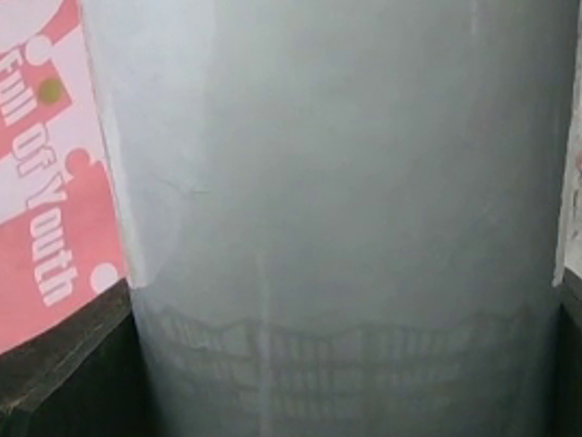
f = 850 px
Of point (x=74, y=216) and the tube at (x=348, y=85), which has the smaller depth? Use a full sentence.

Weighing point (x=74, y=216) against the tube at (x=348, y=85) for camera distance, the nearer is the tube at (x=348, y=85).

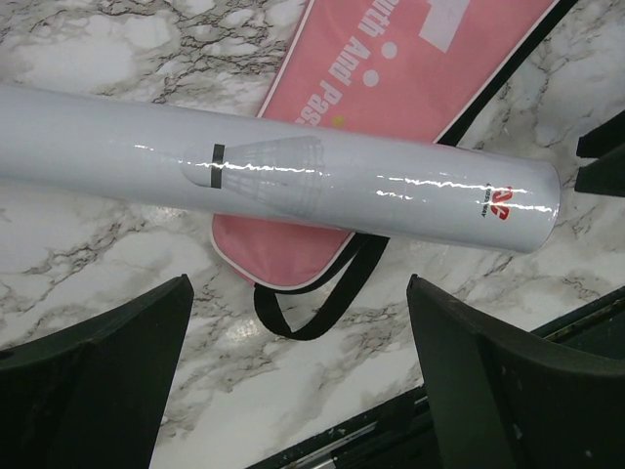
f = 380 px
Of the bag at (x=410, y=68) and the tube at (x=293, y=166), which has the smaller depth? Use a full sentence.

Weighing the bag at (x=410, y=68) against the tube at (x=293, y=166) for camera distance, the nearer is the tube.

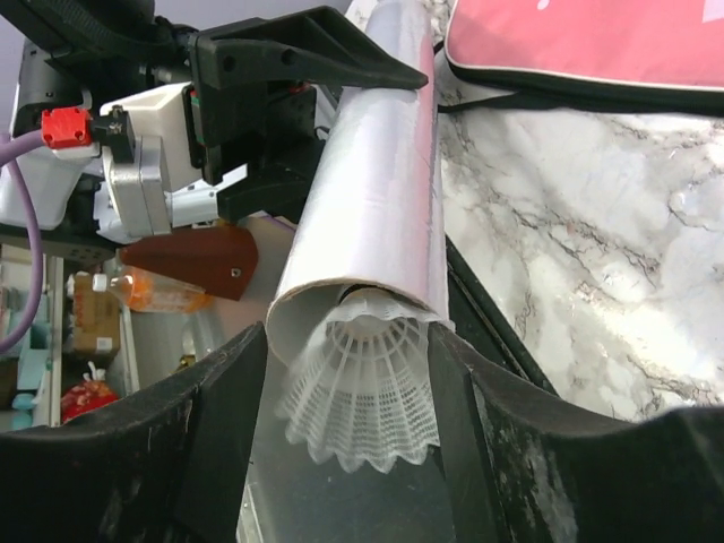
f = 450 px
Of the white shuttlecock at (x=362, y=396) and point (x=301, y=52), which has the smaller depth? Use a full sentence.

Weighing the white shuttlecock at (x=362, y=396) against point (x=301, y=52) for camera distance, the nearer is the white shuttlecock at (x=362, y=396).

